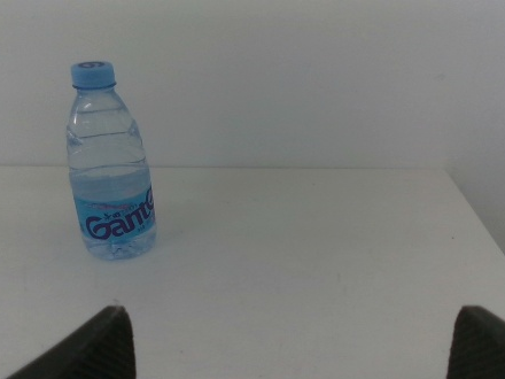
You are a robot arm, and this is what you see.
is the bottle thinner than 1 inch across
(yes/no)

No.

Tell me the distance from the viewpoint to the bottle.

16.6 inches.

Work out how long the bottle is.

6.5 inches.

